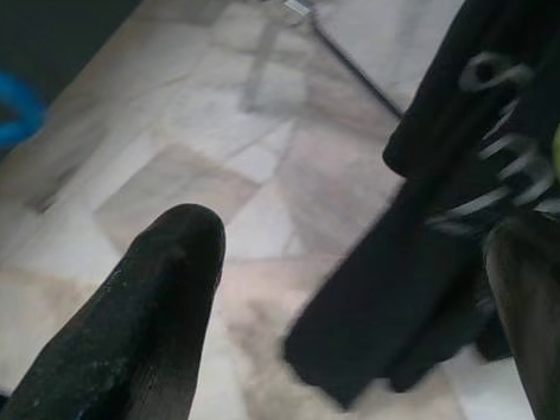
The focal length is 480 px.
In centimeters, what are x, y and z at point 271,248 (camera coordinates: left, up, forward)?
(1.2, -6.7, 82.6)

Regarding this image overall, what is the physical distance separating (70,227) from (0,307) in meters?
0.18

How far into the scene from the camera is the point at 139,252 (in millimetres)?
78

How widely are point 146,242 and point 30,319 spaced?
917 mm

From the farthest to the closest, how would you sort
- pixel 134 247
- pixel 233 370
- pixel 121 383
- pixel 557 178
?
pixel 233 370, pixel 557 178, pixel 134 247, pixel 121 383

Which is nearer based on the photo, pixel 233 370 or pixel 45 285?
pixel 233 370

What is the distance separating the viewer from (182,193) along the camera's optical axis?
913 mm

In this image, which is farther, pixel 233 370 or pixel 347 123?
pixel 347 123

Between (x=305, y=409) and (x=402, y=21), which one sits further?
(x=402, y=21)

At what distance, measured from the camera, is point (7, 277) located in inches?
36.50

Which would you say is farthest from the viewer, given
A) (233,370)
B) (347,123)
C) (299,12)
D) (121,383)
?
(347,123)

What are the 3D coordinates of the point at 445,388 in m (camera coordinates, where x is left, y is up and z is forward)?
(-0.237, -0.255, 0.658)

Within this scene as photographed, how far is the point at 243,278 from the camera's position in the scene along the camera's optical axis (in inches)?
32.13

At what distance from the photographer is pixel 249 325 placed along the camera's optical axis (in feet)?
2.56

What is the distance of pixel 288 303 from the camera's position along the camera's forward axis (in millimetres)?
778

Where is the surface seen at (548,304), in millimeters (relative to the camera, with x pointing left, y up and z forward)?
(-44, -15, 74)

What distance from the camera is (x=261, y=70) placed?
98.0 cm

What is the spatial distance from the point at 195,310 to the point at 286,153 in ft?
2.68

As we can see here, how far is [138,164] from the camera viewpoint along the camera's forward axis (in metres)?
0.97

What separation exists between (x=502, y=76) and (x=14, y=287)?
90.5cm

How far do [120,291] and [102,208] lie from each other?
3.051 ft

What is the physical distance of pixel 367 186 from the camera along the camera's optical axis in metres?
0.83

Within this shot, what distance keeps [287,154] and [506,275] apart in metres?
0.81
